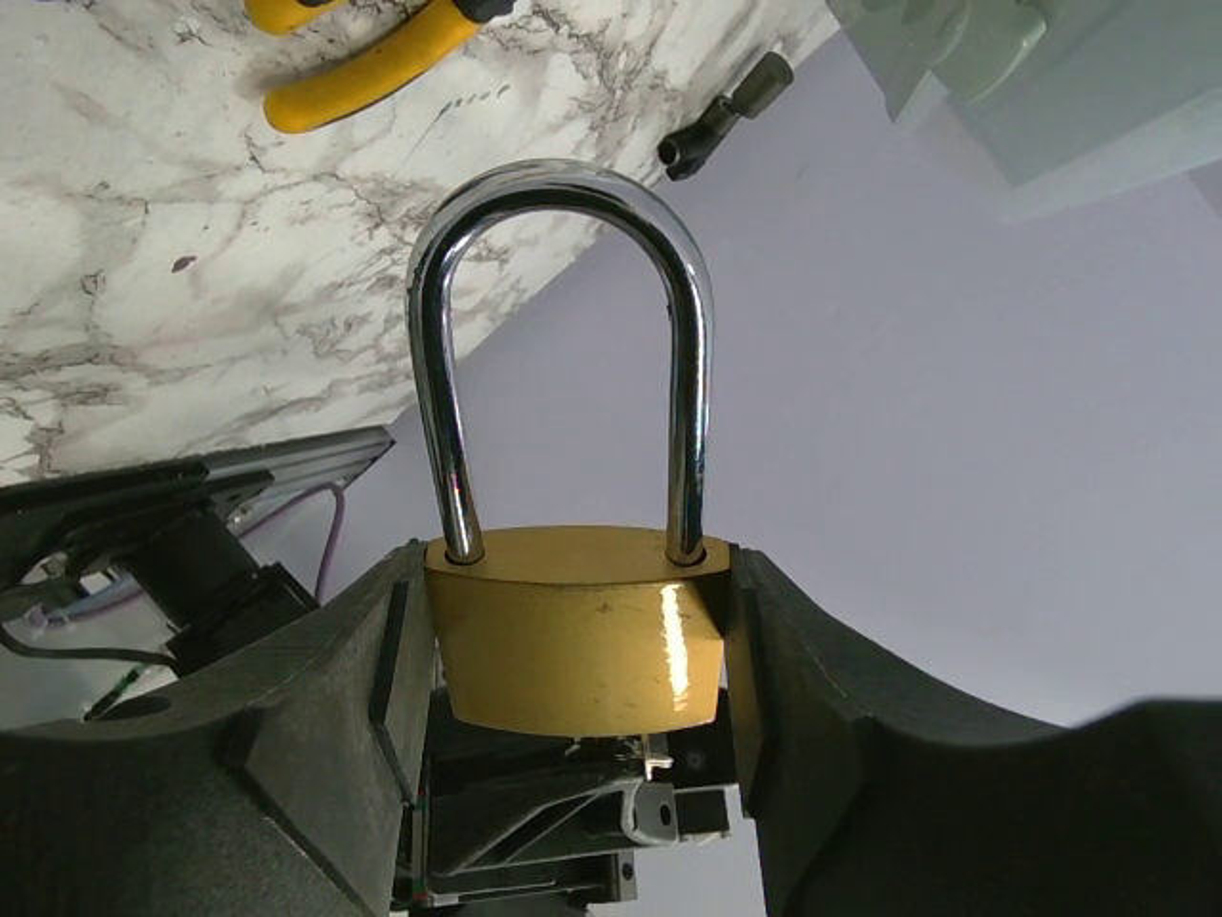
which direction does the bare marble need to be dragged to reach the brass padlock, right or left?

Right.

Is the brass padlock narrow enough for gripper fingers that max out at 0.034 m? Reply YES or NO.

NO.

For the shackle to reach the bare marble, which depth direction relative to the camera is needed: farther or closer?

Farther.

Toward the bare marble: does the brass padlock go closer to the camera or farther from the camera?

Farther.

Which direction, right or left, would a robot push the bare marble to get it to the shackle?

Right.

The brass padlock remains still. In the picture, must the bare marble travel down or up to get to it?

Down.

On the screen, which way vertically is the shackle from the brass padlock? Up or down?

Up.

